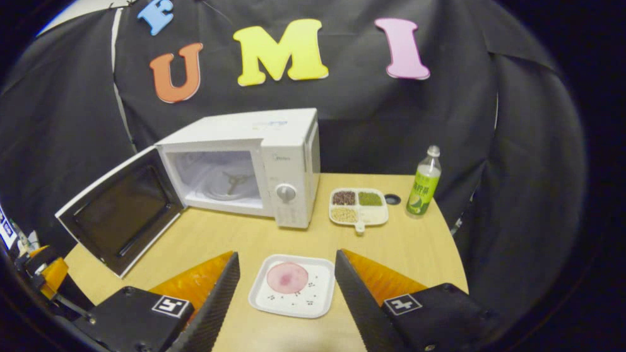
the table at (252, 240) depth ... 18.0 inches
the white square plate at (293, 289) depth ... 13.0 inches
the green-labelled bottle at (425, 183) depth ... 16.9 inches
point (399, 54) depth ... 21.9 inches
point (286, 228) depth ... 19.6 inches
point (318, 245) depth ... 17.4 inches
